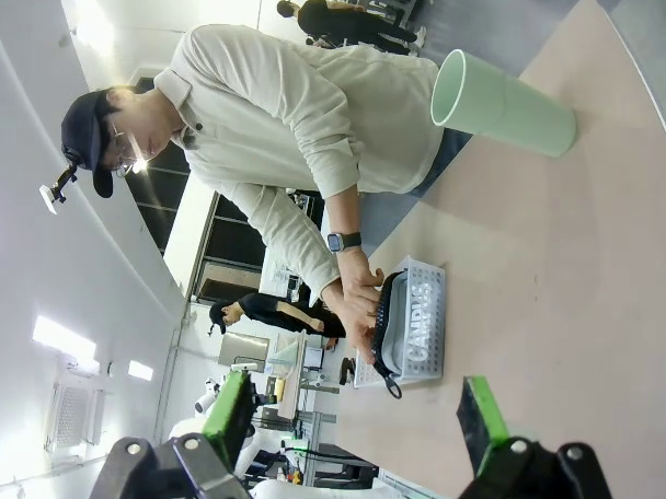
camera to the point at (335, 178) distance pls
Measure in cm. approx. 70.9 centimeters
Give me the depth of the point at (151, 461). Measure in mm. approx. 88 millimeters
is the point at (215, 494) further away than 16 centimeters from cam nope
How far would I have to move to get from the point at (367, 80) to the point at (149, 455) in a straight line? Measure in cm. approx. 77.3 centimeters
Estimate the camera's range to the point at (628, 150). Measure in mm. approx. 285 millimeters
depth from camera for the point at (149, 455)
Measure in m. approx. 0.088 meters
